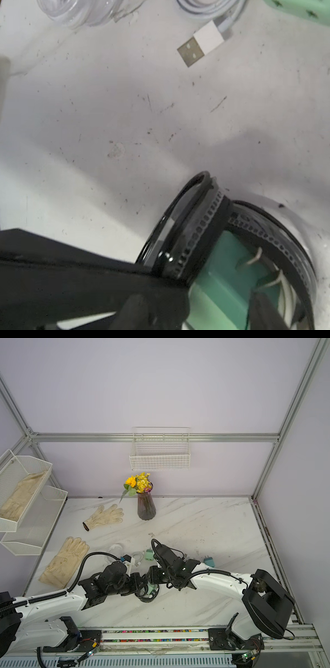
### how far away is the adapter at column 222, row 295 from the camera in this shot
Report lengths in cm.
13 centimeters

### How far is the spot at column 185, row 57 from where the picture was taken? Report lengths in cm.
16 centimeters

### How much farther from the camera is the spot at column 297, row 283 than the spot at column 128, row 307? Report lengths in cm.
4 centimeters

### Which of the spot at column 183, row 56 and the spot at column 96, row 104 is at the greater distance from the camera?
the spot at column 96, row 104

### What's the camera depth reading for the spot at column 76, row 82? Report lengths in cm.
26 centimeters

